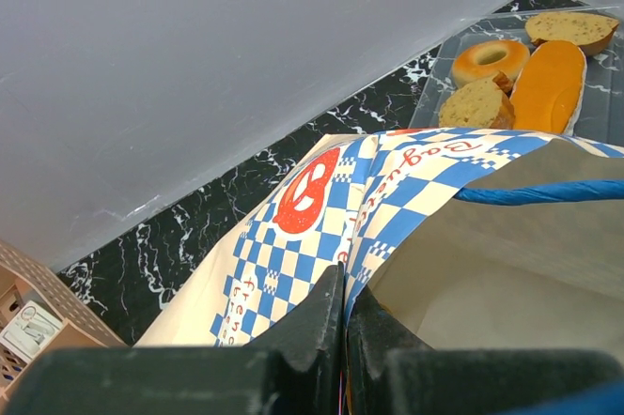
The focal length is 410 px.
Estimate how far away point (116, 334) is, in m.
0.50
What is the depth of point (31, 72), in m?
0.46
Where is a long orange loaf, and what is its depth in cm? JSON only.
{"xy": [549, 86], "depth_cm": 45.1}
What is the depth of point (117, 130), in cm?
53.8
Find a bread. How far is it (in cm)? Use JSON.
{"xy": [585, 28], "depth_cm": 51.3}
